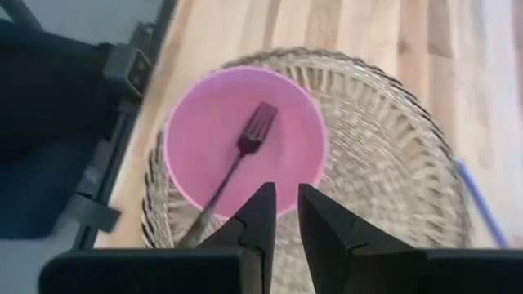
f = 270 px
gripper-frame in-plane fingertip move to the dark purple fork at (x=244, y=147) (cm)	left by 3 and down by 4
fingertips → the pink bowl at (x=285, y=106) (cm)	19
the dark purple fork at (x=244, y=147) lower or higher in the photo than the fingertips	higher
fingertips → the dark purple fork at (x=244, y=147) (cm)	18
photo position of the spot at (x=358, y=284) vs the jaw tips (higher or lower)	lower
